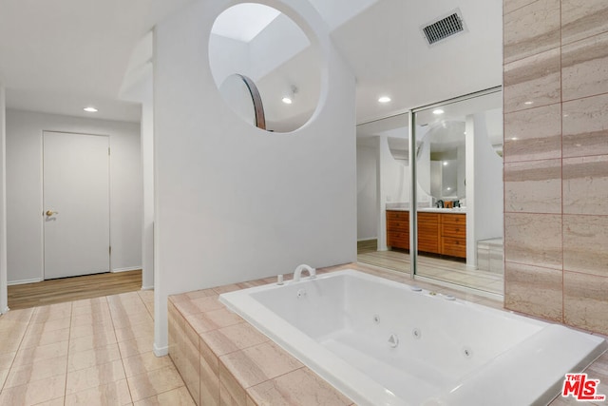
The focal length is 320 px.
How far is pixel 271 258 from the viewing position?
8.25 feet

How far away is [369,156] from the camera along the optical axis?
15.6ft

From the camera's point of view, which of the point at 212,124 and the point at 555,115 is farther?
the point at 212,124

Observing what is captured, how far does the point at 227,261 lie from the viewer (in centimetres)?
230

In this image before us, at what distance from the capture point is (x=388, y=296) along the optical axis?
83.4 inches

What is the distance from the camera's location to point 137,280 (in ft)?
13.2

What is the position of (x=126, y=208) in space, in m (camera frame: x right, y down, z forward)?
(-2.50, 0.08, 4.54)

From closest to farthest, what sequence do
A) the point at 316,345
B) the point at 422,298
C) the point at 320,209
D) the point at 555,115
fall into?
1. the point at 316,345
2. the point at 555,115
3. the point at 422,298
4. the point at 320,209

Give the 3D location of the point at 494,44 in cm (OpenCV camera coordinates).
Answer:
(140, -116, 236)

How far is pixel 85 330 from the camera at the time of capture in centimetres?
254

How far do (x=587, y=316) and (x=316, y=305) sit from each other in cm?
147

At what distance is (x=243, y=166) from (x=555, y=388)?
2.01 metres

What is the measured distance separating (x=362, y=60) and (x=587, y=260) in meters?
2.22

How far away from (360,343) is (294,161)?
143cm

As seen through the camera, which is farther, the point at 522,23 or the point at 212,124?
the point at 212,124

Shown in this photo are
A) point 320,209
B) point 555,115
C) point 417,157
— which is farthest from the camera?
point 417,157

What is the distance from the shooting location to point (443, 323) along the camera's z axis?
5.92 feet

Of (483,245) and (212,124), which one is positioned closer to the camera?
(212,124)

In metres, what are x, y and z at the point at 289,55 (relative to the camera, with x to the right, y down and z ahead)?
(-0.15, -1.52, 3.33)

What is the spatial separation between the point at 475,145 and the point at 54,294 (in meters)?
4.88

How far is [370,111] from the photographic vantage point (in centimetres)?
416

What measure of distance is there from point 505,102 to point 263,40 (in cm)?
285

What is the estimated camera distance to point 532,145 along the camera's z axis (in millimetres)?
1723
